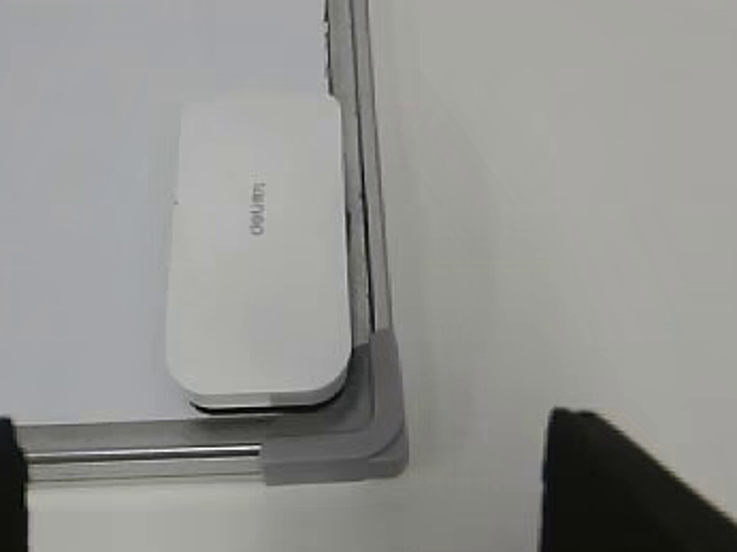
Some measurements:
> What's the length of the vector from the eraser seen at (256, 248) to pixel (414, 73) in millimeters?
Around 127 millimetres, point to point.
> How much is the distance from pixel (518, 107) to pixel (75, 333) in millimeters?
Looks like 207 millimetres.
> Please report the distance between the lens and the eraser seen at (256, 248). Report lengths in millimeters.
About 385 millimetres.
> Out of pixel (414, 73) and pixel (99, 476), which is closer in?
Pixel (99, 476) is closer to the camera.
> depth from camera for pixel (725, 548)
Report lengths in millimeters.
I'd say 91 millimetres.
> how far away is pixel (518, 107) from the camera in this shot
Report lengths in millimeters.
450 millimetres, roughly.
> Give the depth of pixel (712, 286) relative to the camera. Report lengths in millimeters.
The camera is 399 millimetres from pixel (712, 286).
